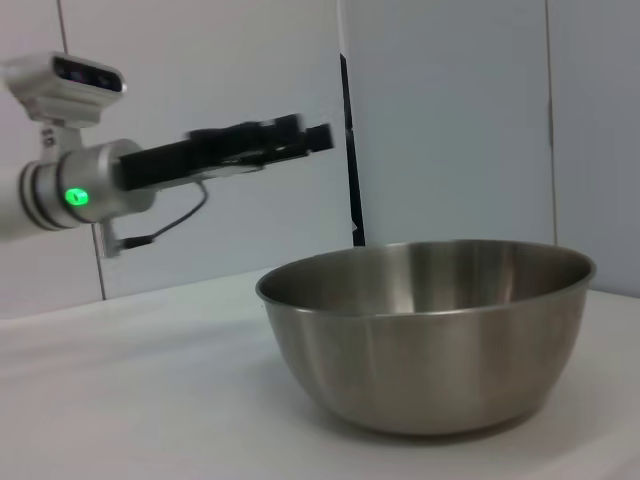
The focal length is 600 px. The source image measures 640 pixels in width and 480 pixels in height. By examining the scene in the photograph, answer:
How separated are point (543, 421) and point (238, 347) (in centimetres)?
29.1

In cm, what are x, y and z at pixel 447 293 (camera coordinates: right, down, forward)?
(9.7, 4.2, 48.8)

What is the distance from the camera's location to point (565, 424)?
1.218 ft

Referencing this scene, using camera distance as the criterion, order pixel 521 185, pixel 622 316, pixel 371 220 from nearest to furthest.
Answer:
pixel 622 316 < pixel 521 185 < pixel 371 220

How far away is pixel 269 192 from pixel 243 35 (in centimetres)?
23.0

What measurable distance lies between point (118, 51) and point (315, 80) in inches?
11.65

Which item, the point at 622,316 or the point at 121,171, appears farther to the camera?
the point at 622,316

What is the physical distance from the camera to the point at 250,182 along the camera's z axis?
0.914m

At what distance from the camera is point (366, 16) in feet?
2.995

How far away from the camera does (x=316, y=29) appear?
0.937m

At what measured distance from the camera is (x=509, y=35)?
689 millimetres

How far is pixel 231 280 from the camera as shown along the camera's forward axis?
34.64 inches

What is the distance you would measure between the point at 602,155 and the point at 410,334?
41.1 centimetres

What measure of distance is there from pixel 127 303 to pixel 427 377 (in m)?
0.570

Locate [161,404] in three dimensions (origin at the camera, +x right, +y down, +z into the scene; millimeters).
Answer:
(-123, 122, 455)

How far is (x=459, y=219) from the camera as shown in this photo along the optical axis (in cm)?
82.7

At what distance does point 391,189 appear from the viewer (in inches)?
37.38

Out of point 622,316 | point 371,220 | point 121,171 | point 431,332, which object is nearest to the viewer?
point 431,332

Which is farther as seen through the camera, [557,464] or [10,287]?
[10,287]

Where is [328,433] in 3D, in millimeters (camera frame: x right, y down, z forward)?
(1, 122, 385)

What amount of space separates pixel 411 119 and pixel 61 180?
0.542m

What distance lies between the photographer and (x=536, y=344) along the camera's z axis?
32.5 cm

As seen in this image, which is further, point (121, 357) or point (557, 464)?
point (121, 357)
